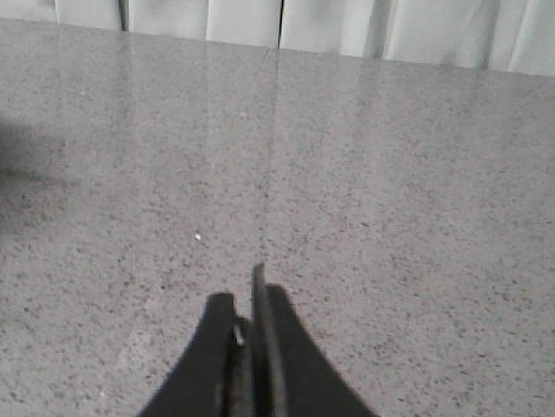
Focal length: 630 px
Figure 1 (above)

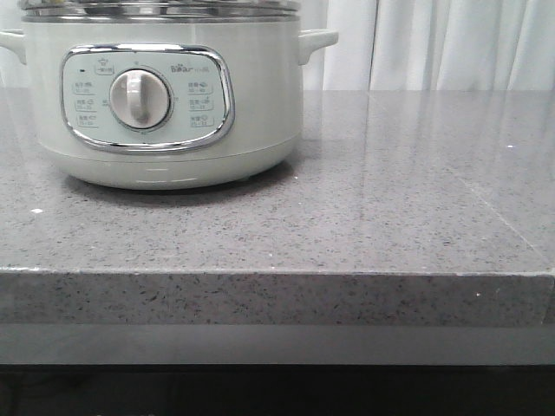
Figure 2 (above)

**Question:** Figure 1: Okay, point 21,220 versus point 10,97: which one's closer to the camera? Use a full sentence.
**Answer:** Looking at point 21,220 and point 10,97, the camera sits closer to point 21,220.

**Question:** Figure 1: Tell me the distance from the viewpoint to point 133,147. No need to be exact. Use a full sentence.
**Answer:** The picture puts point 133,147 at a depth of 0.52 m.

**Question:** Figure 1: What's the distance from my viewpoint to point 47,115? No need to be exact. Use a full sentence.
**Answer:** The estimated depth of point 47,115 from the camera is 0.56 m.

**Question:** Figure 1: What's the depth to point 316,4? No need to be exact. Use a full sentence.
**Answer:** The z-distance from the camera to point 316,4 is 0.74 m.

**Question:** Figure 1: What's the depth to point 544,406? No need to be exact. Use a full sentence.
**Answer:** Along the camera's viewing axis, point 544,406 is 0.33 m out.

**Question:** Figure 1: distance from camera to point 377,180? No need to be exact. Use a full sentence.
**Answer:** The estimated depth of point 377,180 from the camera is 0.51 m.

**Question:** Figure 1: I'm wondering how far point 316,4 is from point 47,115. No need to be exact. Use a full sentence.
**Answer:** Measured in 3D, the distance from point 47,115 to point 316,4 is 0.35 m.

